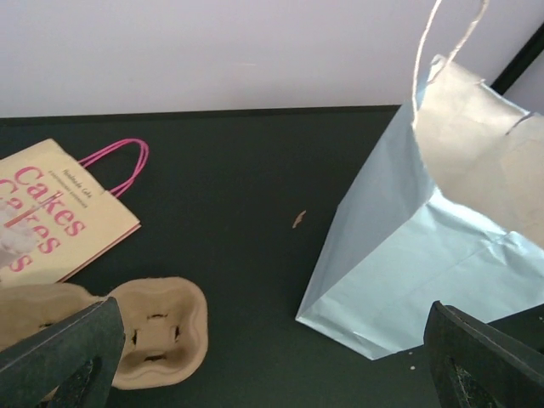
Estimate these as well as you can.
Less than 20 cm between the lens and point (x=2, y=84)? no
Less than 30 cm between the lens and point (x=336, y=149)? no
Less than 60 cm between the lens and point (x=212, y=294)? yes
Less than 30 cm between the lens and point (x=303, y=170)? no
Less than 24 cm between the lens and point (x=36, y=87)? no
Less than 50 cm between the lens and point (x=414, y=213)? yes
